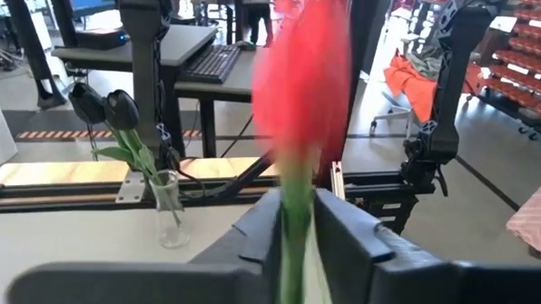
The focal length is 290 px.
Depth to point (x=136, y=190), please.
Answer: 24.7 in.
I'd like the distance from the camera to the red tulip at (x=302, y=90).
Answer: 3.5 in.
Do you think point (x=6, y=170) or point (x=59, y=210) is closer to the camera?
Answer: Point (x=59, y=210).
